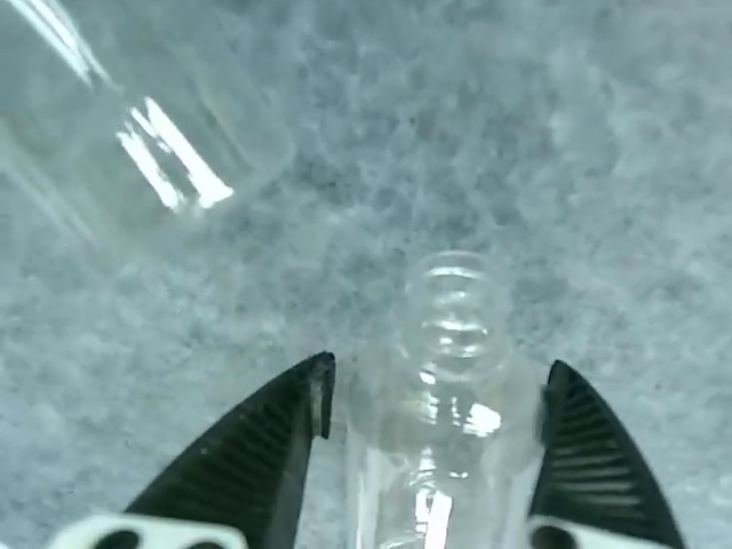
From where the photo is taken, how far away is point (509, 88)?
0.324ft

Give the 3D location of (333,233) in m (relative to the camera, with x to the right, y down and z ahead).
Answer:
(-0.010, -0.009, 0.117)

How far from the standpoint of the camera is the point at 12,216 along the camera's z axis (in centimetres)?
12.4

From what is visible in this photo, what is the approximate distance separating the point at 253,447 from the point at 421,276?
5.2cm

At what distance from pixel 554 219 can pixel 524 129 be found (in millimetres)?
20

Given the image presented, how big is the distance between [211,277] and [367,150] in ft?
0.166

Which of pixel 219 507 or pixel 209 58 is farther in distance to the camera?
pixel 209 58

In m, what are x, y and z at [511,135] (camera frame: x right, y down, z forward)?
(0.026, -0.028, 0.103)

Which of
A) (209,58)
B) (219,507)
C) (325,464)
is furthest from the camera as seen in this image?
(325,464)

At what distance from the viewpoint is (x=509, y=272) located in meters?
0.117

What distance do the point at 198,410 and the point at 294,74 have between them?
0.321 ft

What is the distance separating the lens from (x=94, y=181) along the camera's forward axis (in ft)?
0.384

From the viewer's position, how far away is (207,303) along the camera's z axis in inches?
5.13

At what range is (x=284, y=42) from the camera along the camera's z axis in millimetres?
99

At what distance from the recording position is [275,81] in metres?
0.103

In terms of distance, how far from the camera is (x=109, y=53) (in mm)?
104

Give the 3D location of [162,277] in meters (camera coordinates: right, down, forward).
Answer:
(-0.053, 0.001, 0.128)

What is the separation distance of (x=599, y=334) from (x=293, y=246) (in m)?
0.075

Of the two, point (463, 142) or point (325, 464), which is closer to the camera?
point (463, 142)

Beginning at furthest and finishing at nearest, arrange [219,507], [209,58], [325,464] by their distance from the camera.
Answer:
[325,464] > [209,58] > [219,507]

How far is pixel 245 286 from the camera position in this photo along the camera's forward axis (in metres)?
0.126

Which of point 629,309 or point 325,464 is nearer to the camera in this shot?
point 629,309
